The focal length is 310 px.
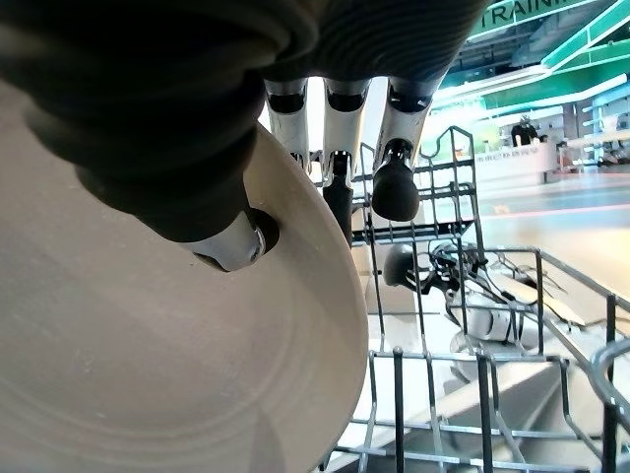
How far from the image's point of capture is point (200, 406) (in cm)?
15.8

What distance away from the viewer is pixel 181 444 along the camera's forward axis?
0.521ft

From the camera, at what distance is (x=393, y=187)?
5.58 inches

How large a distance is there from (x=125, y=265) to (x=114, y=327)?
3.2cm

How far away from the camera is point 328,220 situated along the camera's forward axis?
9.7 centimetres

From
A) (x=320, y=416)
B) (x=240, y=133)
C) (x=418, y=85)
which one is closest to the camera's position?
(x=240, y=133)

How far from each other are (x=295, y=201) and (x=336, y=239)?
18 mm

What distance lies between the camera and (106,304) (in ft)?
0.496

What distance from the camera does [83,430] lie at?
15.4 centimetres

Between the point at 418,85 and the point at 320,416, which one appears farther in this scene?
the point at 320,416

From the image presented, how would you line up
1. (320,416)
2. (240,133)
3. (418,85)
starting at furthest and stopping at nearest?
(320,416), (418,85), (240,133)

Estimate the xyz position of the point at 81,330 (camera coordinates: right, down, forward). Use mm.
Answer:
(-105, 38, 150)

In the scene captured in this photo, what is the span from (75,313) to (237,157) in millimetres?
133

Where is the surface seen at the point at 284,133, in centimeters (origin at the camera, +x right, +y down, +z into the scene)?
(-0.7, -5.2, 13.6)

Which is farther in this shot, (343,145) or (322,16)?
(343,145)

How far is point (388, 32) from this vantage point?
71 millimetres

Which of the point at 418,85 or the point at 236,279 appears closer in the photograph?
the point at 418,85

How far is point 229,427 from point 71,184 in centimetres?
13.7

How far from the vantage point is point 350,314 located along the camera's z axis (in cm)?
11.4

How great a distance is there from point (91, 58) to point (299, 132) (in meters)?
0.103

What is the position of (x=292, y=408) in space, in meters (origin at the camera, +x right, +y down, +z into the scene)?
(-0.003, 0.071, 0.141)

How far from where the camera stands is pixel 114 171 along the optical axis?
0.188 ft

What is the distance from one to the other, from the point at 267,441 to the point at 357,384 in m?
0.061
